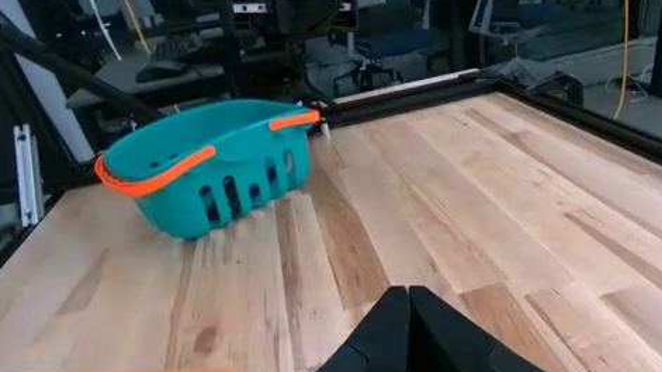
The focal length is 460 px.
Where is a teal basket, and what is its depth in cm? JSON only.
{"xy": [255, 128], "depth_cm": 47.7}
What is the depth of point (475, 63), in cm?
340.2
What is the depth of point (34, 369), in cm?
35.5
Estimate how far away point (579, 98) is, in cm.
68.1
